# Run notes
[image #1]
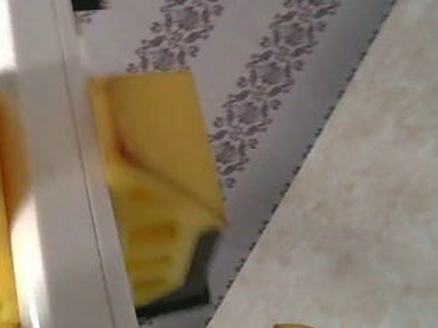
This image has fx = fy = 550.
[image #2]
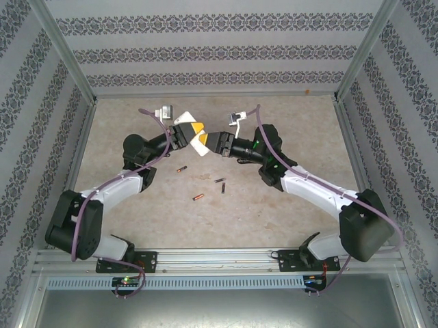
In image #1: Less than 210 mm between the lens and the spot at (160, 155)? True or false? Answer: true
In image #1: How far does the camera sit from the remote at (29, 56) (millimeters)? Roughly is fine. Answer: I'd estimate 93 mm.
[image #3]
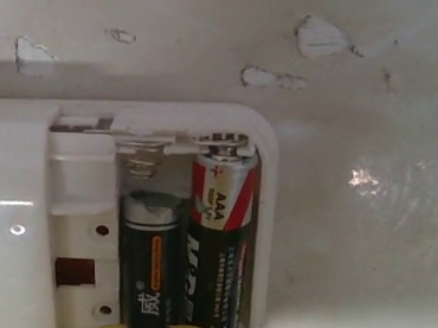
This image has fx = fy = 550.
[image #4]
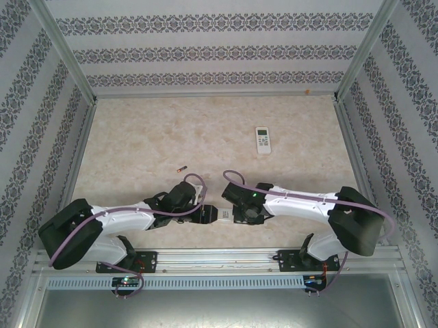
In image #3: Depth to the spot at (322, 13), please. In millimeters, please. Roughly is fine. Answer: That's 88 mm.
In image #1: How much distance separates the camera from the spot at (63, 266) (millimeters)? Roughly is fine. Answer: It's 77 mm away.
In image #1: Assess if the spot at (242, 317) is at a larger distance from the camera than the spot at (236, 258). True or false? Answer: false
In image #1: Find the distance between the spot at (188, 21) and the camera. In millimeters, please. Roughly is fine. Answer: Looks like 678 mm.
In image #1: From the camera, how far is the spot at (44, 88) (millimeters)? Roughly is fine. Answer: I'd estimate 89 mm.
